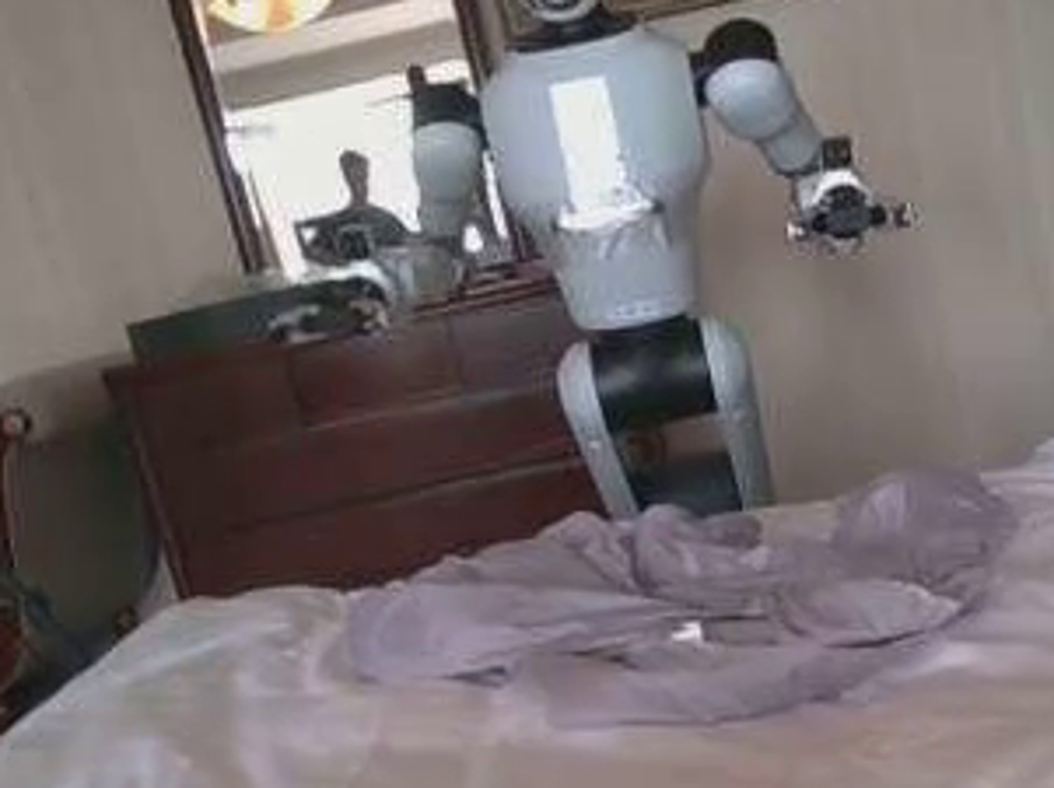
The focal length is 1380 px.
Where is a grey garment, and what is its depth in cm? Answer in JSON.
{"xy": [663, 618], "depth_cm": 112.8}
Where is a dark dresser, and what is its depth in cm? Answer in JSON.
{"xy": [344, 460], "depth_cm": 305.8}
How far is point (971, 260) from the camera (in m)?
3.443
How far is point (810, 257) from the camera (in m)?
3.449
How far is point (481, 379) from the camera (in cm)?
303.2
